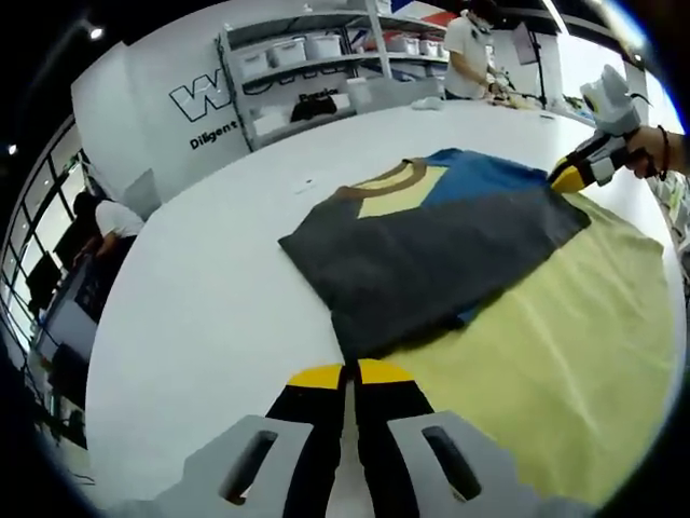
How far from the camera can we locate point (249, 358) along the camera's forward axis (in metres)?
0.14

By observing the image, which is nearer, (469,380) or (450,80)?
(469,380)

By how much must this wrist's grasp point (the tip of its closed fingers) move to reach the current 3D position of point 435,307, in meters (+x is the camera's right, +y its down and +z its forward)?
(0.054, -0.022, 0.005)

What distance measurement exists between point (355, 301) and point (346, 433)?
0.08 m

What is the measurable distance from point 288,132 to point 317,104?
1.310ft

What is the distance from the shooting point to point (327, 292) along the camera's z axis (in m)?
0.16

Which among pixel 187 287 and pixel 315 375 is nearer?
pixel 315 375

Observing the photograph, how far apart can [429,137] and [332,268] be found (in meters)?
0.41

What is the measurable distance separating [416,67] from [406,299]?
13.034 ft

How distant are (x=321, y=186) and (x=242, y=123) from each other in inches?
91.97

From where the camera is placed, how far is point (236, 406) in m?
0.11

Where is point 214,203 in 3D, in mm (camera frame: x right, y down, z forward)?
(-293, -120, 420)

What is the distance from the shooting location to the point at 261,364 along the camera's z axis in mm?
135

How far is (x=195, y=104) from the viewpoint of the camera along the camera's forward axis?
1503 mm

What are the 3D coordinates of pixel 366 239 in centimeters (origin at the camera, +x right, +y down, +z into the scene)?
(1.4, -1.7, 19.7)

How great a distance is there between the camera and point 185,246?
0.985 ft

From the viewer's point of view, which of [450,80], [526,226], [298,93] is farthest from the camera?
[298,93]

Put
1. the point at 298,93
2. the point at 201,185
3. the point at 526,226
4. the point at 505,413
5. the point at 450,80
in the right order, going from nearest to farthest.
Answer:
1. the point at 505,413
2. the point at 526,226
3. the point at 201,185
4. the point at 450,80
5. the point at 298,93

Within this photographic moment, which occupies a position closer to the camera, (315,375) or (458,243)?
(315,375)

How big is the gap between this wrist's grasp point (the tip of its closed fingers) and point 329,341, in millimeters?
19

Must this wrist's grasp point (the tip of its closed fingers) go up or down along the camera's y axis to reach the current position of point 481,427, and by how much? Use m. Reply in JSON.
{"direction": "down", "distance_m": 0.034}

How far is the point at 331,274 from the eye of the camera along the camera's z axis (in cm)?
17.4

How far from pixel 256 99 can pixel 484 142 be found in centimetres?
244.3

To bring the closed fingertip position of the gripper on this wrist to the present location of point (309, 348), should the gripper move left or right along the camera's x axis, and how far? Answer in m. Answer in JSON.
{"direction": "left", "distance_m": 0.024}

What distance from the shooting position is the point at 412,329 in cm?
12.2

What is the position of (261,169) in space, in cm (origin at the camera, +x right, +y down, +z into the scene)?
(-22.0, -22.0, 50.6)

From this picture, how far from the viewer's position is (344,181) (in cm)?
31.7
